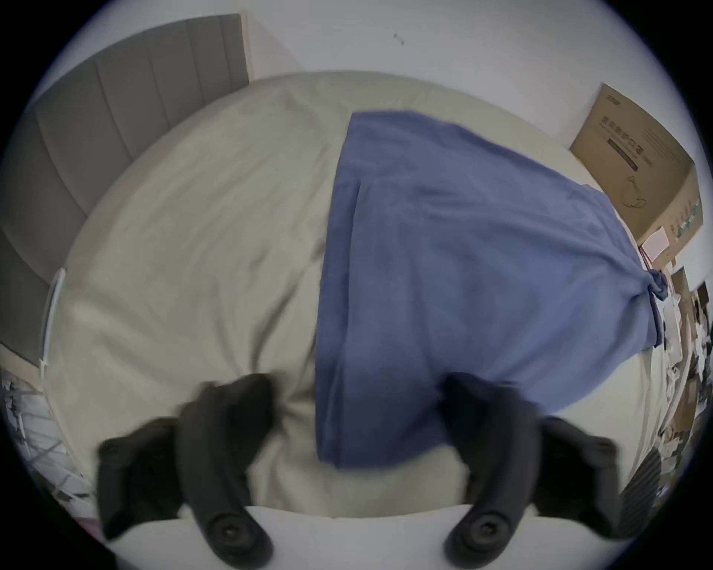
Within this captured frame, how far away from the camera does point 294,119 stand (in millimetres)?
180

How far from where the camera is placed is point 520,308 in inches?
4.94

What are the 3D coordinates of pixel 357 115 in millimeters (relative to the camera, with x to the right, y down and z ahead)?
(0, -193, 189)

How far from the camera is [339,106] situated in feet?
0.663

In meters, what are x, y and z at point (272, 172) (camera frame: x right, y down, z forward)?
(-0.066, -0.089, 0.140)

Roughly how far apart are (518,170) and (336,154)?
0.221 meters

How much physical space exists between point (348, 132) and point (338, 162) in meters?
0.057

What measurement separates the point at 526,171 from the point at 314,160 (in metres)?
0.255

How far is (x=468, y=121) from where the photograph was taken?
23.8cm

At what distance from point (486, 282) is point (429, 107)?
300 millimetres

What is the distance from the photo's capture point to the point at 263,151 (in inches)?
5.90

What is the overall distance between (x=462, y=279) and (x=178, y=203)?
0.798 feet

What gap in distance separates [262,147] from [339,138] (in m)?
0.071

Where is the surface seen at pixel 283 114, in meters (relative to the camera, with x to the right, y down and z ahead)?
(-0.087, -0.204, 0.186)

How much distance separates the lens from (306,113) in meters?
0.188

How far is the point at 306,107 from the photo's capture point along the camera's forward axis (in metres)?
0.196

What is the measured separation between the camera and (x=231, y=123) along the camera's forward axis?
0.180 meters

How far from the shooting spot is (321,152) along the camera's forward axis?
151 millimetres
